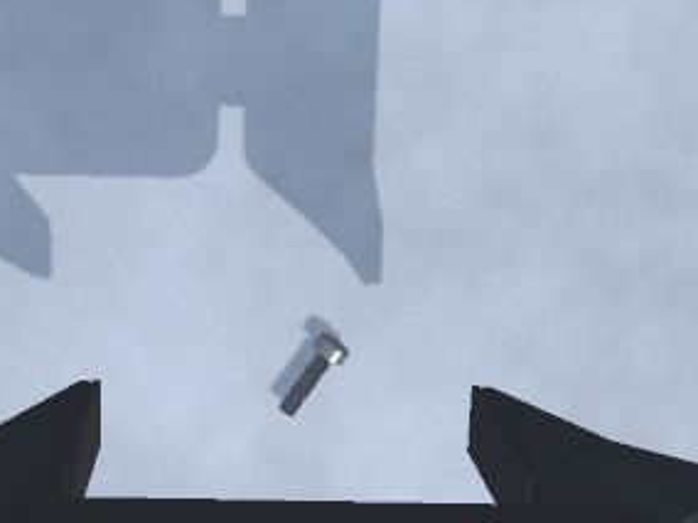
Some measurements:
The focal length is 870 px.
distance from camera to the bolt at (315, 371): 19.0 centimeters
est. distance the spot at pixel (301, 163) to the bolt at (315, 371): 4.5 centimeters
lens-to-spot at pixel (301, 163) distance: 18.3 centimeters
